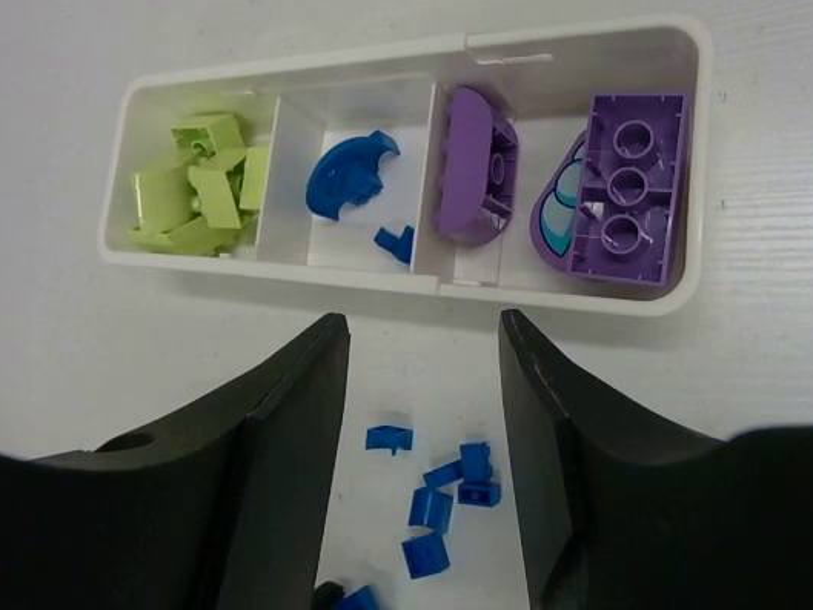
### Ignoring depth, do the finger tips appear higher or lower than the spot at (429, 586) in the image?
In the image, the finger tips appear higher than the spot at (429, 586).

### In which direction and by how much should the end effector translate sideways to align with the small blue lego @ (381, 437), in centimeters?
Something like 2.3 centimeters left.

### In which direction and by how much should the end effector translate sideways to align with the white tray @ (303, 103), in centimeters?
Something like 6.4 centimeters left.

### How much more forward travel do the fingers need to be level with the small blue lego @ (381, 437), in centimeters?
2.8 centimeters ahead.

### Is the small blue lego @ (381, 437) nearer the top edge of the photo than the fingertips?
No.

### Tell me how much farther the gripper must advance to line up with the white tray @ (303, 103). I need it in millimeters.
Approximately 166 millimeters.

